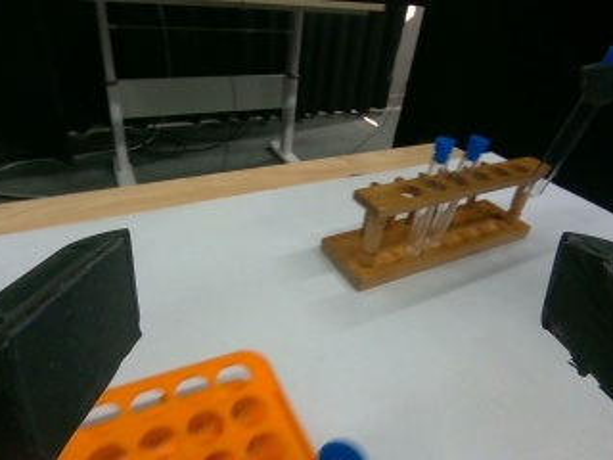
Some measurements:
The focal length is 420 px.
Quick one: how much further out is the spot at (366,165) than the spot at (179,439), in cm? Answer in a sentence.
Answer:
The spot at (366,165) is farther from the camera than the spot at (179,439) by 45.0 cm.
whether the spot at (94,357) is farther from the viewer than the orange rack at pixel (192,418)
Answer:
No
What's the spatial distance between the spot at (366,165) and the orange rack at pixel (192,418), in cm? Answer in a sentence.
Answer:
As the crow flies, the spot at (366,165) to the orange rack at pixel (192,418) is 50.3 cm.
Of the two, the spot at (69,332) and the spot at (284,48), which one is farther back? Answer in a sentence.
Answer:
Of the spot at (69,332) and the spot at (284,48), the one farther from the camera is the spot at (284,48).
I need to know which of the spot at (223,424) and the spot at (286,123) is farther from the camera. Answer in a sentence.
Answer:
In this photo, of the spot at (223,424) and the spot at (286,123), the more distant one is the spot at (286,123).
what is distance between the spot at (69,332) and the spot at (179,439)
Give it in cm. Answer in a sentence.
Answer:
A string stretched from the spot at (69,332) to the spot at (179,439) would measure 15.7 cm.
